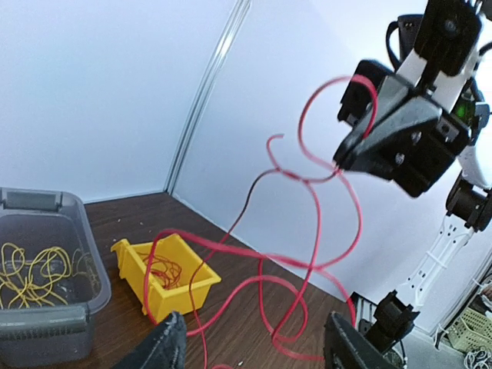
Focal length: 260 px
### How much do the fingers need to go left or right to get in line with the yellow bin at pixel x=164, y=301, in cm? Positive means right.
-13

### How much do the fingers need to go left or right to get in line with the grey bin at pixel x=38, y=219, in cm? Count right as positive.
-35

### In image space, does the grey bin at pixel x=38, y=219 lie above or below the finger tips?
Above.

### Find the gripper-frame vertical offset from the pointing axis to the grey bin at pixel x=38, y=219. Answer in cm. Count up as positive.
-8

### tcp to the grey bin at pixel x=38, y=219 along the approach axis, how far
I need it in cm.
20

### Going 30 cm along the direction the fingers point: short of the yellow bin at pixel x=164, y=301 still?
No.

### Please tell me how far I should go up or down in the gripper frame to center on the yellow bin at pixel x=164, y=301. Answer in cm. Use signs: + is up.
-20

